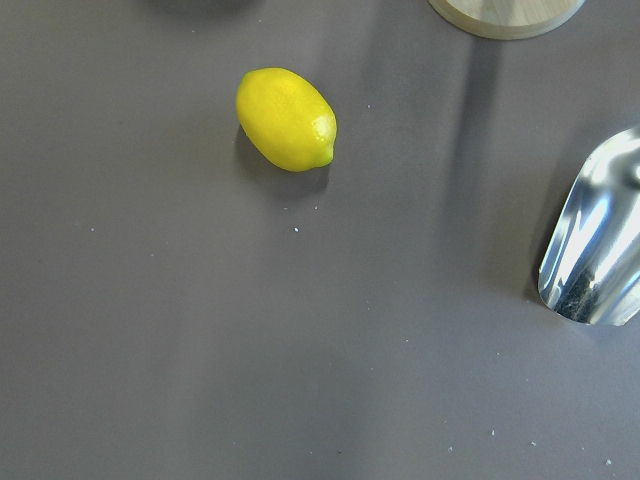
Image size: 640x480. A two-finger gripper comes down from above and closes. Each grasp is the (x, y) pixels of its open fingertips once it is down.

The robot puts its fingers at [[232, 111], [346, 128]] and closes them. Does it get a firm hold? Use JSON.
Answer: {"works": true}

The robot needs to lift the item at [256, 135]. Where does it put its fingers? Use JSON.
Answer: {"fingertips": [[232, 141], [343, 107]]}

